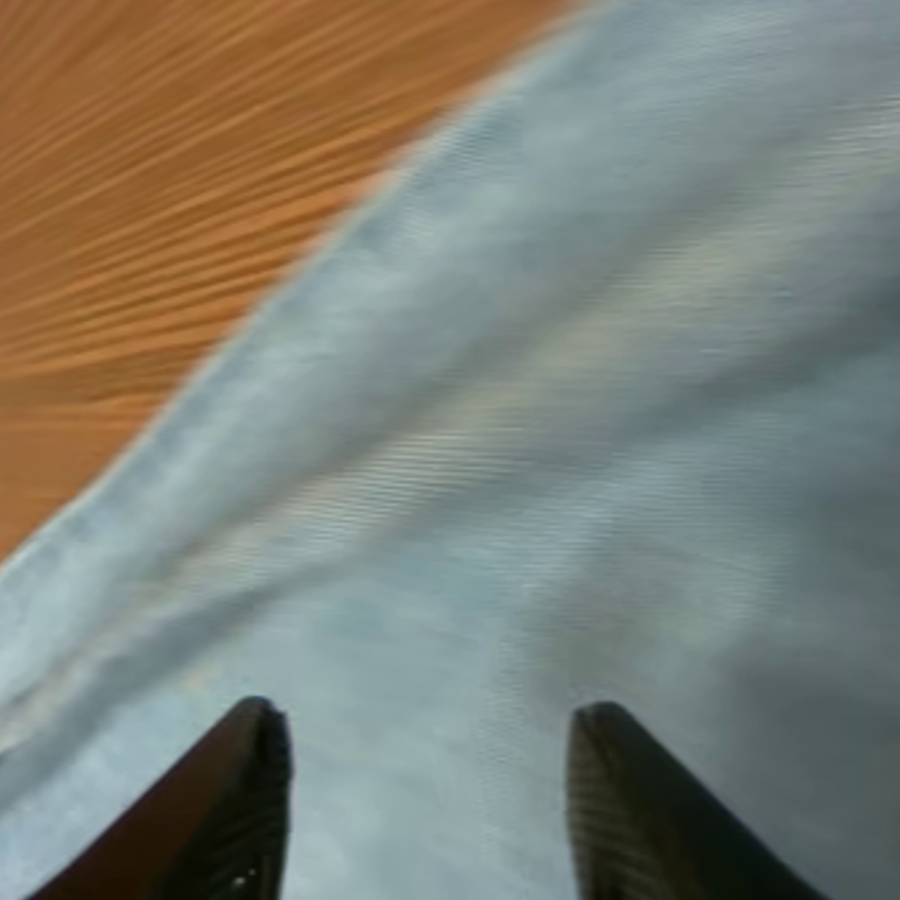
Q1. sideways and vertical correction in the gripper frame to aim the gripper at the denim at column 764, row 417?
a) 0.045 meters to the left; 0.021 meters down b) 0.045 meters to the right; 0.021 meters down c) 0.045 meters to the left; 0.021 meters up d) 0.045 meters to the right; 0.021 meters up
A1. d)

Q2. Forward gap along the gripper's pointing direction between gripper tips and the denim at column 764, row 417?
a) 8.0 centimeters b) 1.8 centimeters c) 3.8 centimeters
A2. c)

